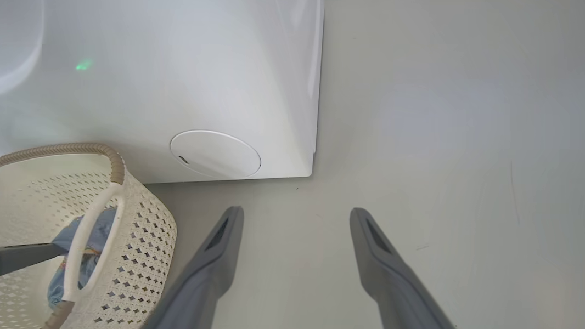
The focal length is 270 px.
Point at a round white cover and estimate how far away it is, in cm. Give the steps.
Pixel: (214, 153)
Edge pixels: (172, 138), (258, 170)
Span in the image = sqrt((258 - 172)^2 + (170 - 138)^2) = 92 px
Actual span: about 10.4 cm
Distance from the camera = focal length * actual span / span in the image = 270 * 10.4 / 92 = 30.5 cm
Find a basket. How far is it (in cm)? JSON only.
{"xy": [145, 237], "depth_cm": 29.9}
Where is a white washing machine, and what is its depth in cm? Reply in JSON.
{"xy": [184, 55], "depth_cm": 19.5}
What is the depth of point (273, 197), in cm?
36.7
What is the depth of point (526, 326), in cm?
23.0
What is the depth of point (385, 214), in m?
0.316
